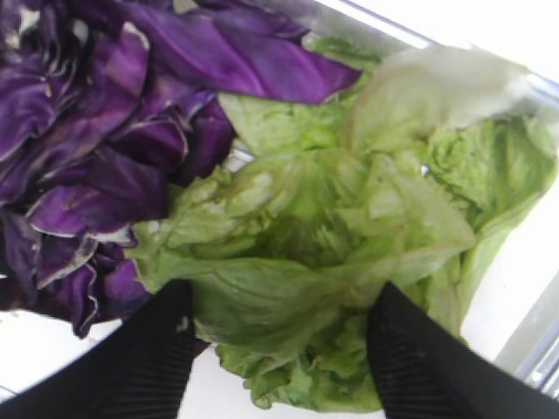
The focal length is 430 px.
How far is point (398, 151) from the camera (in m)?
0.11
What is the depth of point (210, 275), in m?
0.12
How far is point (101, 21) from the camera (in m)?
0.12
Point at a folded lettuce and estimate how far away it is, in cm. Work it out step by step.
Pixel: (323, 227)
Opposite edges: (241, 139), (474, 291)
Size in pixels = sqrt((474 - 241)^2 + (291 - 139)^2) = 278 px
Physical size ≈ 8.5 cm
Depth = focal length * physical size / size in pixels = 430 * 8.5 / 278 = 13.1 cm
